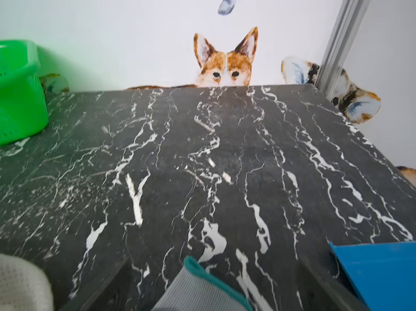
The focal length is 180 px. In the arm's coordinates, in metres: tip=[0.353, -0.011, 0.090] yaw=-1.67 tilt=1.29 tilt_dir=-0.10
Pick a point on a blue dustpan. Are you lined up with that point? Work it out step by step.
Blue dustpan: pixel (410, 275)
Spot straight below the gripper: (216, 302)
Error right in the picture ≈ 0.169 m
Error up in the picture ≈ 0.019 m
Picture right, in the arm's axes = (cos(yaw), sin(yaw)) = (cos(-1.67), sin(-1.67)) = (-0.099, -0.995)
Picture up, in the arm's axes = (-sin(yaw), cos(yaw)) = (0.995, -0.099)
Move = error right × picture right + error up × picture up = 0.169 × (-0.099, -0.995) + 0.019 × (0.995, -0.099) = (0.002, -0.170) m
Target = tip + move = (0.353, -0.011) + (0.002, -0.170) = (0.355, -0.181) m
Length of the move = √(0.002² + (-0.170)²) = 0.170 m
Lined up (within 0.02 m)? 0.170 ≥ 0.02, so no
